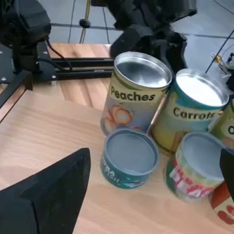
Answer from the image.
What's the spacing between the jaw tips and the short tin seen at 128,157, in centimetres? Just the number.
12.9
